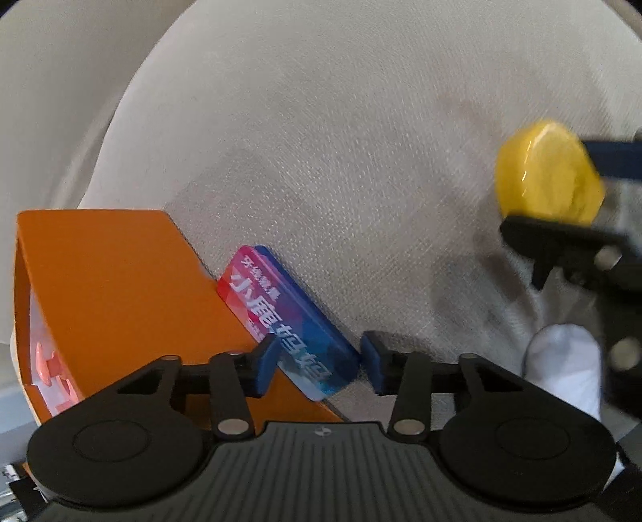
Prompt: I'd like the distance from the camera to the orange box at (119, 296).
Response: Along the camera's viewing axis, the orange box at (119, 296) is 4.5 in out.

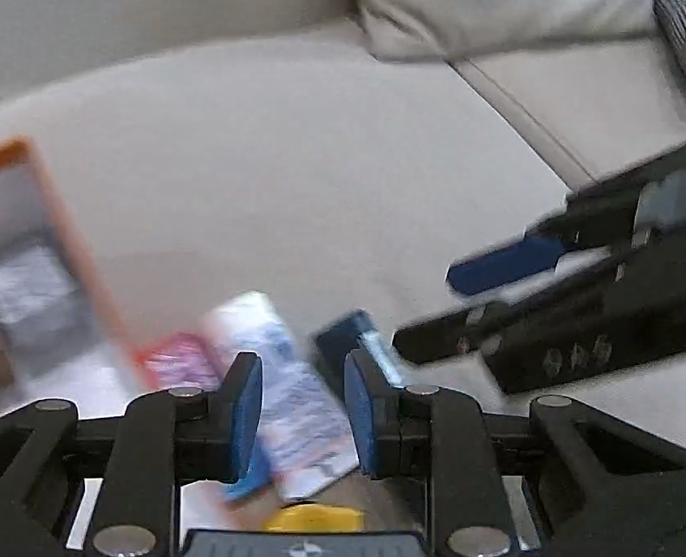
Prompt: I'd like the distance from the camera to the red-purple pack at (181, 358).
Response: Along the camera's viewing axis, the red-purple pack at (181, 358) is 11.4 in out.

